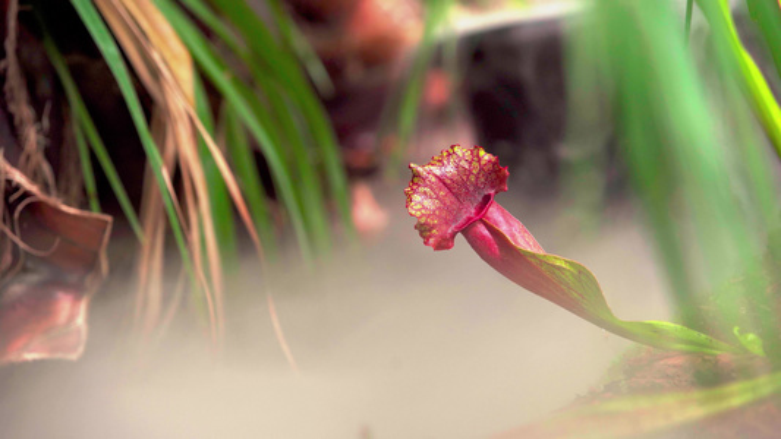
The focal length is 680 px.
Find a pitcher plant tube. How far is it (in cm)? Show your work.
Location: (519, 250)
Edges: (411, 169), (759, 353)
Size in pixels = sqrt((759 - 411)**2 + (353 - 169)**2) = 394 px
Real size ~ 15.0 cm
Distance from the camera = focal length * real size / size in pixels = 680 * 15.0 / 394 = 25.9 cm
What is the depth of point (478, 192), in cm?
26.2
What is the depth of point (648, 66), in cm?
32.1
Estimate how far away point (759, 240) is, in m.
0.287
